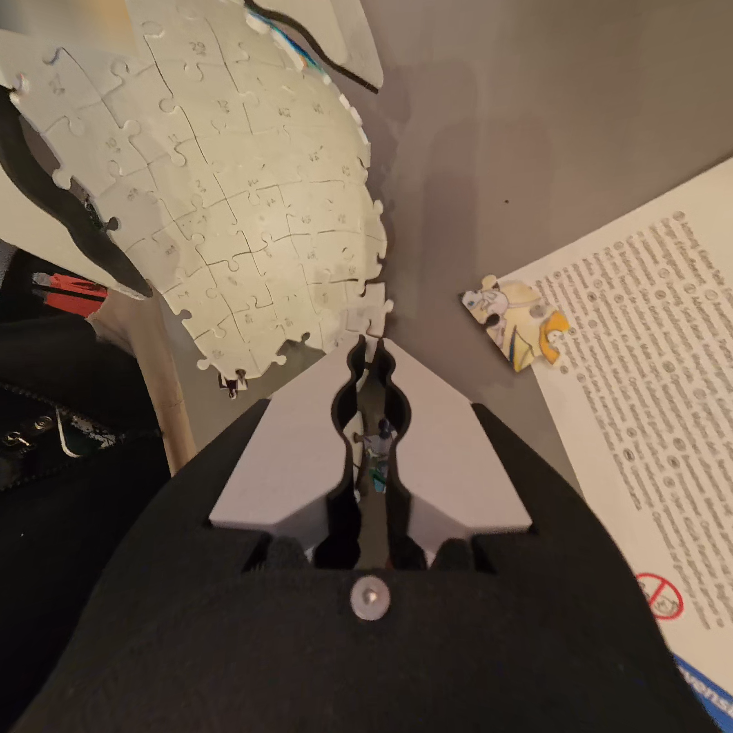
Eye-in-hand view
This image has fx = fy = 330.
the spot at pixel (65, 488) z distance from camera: 22cm
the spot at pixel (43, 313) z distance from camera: 45cm
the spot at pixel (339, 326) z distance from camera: 17cm
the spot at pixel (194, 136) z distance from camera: 12cm
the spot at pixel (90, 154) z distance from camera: 11cm
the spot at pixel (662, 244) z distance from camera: 10cm
